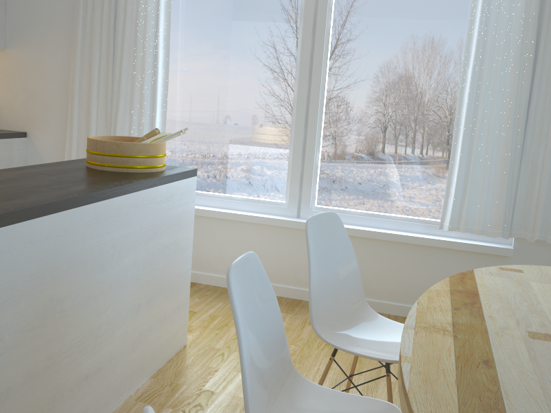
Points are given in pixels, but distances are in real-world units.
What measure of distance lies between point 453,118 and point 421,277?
3.38 ft

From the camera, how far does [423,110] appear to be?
386 centimetres

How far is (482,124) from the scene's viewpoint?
3.60 meters

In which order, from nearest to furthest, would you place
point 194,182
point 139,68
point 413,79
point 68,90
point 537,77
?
point 194,182
point 537,77
point 413,79
point 139,68
point 68,90

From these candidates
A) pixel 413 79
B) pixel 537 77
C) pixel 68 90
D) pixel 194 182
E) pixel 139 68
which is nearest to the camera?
pixel 194 182

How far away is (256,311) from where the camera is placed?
173 cm

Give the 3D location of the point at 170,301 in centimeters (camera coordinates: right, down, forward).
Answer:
(-51, 47, 298)

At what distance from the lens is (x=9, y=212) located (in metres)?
1.74

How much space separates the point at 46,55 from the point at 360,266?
8.93 ft

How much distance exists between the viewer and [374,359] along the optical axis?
2.12m

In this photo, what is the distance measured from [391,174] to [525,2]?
1.28 m

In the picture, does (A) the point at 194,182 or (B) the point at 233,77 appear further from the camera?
(B) the point at 233,77

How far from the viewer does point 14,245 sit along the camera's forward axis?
1.78 m

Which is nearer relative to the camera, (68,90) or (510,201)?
(510,201)

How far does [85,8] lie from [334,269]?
9.37 ft

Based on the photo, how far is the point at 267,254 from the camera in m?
4.17

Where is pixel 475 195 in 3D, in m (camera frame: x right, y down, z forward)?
(1.20, -0.06, 3.67)

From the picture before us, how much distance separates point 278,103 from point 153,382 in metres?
2.06

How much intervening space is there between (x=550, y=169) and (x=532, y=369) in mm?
2336

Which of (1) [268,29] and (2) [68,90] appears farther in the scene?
(2) [68,90]

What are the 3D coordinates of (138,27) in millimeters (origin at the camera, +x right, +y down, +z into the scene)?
(-932, -1219, 4068)

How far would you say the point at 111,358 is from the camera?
2.46 m

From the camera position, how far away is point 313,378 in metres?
3.00
